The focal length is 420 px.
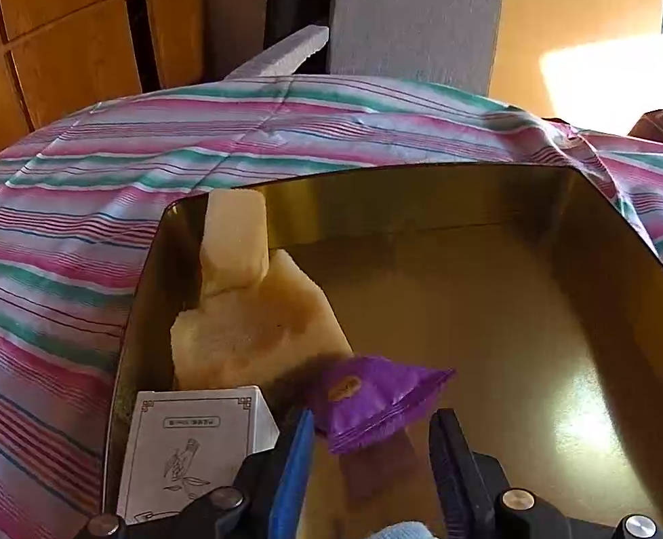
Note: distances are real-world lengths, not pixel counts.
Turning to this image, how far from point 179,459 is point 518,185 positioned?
0.840ft

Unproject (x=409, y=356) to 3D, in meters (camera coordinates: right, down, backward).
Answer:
(0.041, 0.045, -0.211)

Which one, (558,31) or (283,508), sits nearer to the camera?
(283,508)

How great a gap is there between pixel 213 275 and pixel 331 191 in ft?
0.321

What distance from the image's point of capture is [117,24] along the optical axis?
0.800 m

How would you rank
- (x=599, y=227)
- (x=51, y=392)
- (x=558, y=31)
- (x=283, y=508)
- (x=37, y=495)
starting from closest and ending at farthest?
(x=283, y=508), (x=37, y=495), (x=51, y=392), (x=599, y=227), (x=558, y=31)

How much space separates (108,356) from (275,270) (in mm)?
123

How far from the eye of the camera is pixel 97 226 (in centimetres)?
31.7

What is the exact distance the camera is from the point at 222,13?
112.8 cm

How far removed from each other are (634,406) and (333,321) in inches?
6.76

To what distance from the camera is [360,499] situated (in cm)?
15.8

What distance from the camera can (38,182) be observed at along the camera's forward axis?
404 mm

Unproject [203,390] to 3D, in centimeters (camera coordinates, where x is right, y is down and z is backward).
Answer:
(-4.8, 4.3, -14.4)

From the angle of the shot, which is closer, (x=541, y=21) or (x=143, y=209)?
(x=143, y=209)

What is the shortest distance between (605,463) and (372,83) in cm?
43.2

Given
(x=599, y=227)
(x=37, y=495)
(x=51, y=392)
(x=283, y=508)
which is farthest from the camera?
(x=599, y=227)

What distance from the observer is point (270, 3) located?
929 mm

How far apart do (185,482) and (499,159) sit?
1.167ft

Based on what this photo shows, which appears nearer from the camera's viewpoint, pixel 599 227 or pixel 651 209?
pixel 599 227

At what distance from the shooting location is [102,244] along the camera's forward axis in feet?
0.989

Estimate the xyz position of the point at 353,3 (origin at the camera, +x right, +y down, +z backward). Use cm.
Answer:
(3.6, -61.3, -81.7)

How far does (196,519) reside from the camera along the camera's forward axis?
0.067m

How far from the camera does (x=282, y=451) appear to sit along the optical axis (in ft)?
0.303
